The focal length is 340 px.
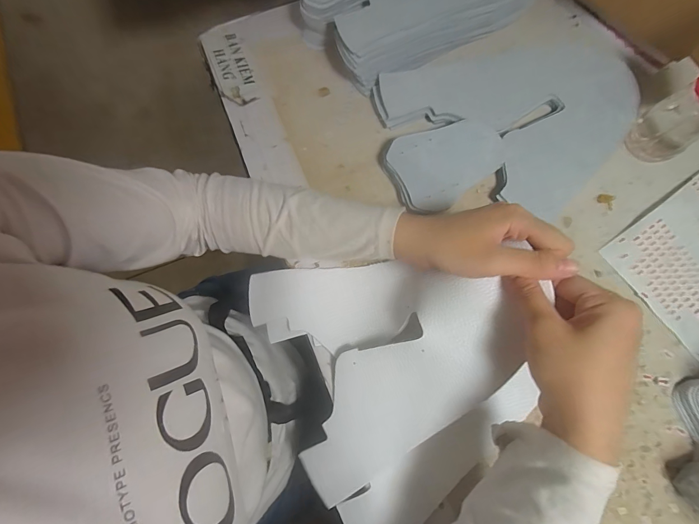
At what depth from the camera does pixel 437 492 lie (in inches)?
11.48

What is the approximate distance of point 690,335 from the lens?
334mm

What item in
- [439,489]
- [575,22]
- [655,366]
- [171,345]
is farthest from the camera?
[575,22]

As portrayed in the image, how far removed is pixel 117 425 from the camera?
171 millimetres

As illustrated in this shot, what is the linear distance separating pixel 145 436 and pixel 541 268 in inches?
10.13

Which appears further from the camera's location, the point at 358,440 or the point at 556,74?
the point at 556,74

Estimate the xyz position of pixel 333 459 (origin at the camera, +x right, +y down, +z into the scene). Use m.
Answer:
(-0.015, 0.182, 0.311)

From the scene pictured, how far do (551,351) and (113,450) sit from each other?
0.241 meters

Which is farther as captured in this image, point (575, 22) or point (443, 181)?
point (575, 22)

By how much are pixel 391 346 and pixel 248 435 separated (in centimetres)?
15.3

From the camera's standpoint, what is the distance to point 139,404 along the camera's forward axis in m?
0.184

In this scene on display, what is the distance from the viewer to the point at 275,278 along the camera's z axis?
1.135 ft

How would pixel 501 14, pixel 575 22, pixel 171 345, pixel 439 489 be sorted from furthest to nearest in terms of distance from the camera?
pixel 575 22, pixel 501 14, pixel 439 489, pixel 171 345

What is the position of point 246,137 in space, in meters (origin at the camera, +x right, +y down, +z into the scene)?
(-0.118, -0.142, 0.387)

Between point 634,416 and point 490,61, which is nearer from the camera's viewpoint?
point 634,416

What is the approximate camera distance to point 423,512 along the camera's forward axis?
11.26 inches

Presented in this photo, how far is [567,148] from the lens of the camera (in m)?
0.375

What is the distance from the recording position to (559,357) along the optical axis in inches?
7.73

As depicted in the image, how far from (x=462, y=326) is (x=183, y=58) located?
1.755 meters

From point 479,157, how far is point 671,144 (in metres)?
0.202

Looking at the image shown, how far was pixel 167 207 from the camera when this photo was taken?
0.892 feet

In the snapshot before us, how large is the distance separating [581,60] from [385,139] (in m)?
0.257

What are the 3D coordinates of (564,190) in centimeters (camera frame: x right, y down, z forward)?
(23.5, -7.9, 36.9)
